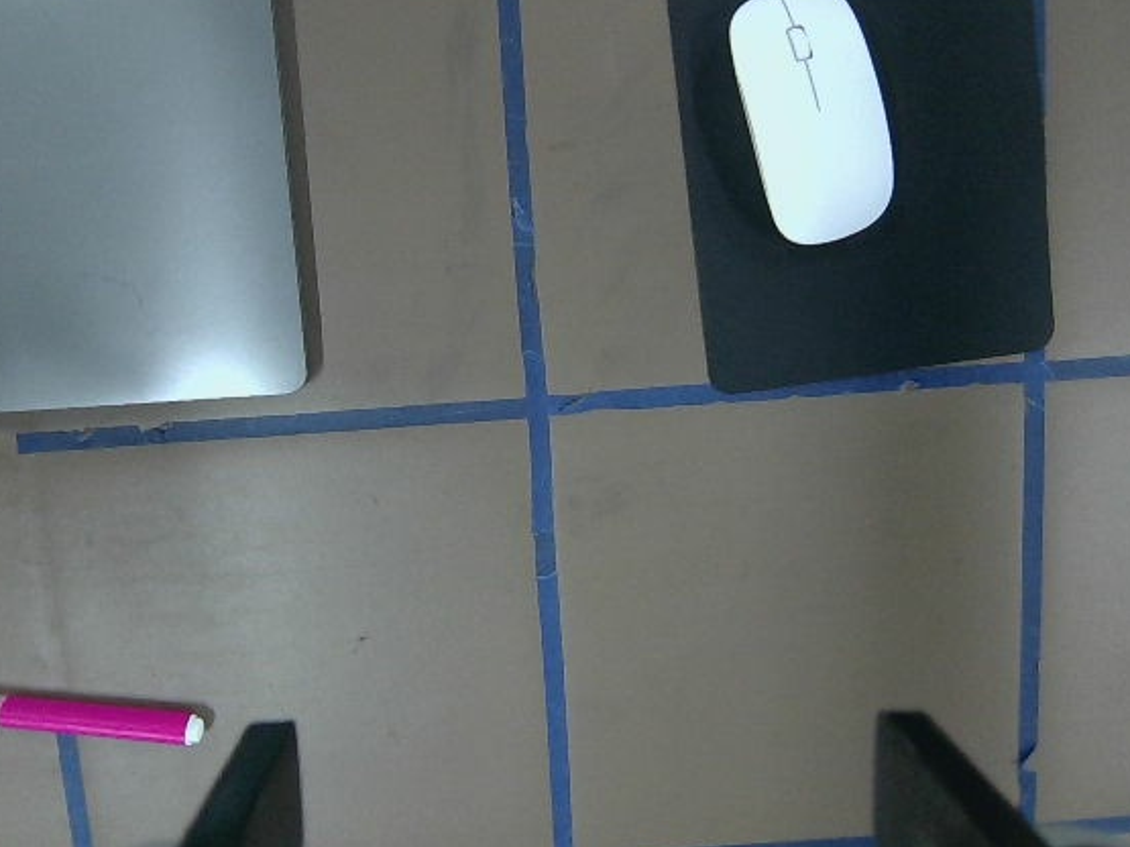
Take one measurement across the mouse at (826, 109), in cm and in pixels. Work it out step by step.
Real size ~ 5.9 cm
Endpoints: (750, 128), (883, 95)
Size in the image = sqrt((883 - 750)**2 + (128 - 95)**2) = 137 px
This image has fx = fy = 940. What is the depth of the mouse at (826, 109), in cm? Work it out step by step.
Depth = focal length * real size / size in the image = 940 * 5.9 / 137 = 40.5 cm
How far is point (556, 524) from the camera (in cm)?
45.9
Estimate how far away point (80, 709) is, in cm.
46.5
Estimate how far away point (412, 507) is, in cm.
45.8
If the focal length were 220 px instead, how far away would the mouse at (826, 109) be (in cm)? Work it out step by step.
Depth = focal length * real size / size in the image = 220 * 5.9 / 137 = 9.5 cm
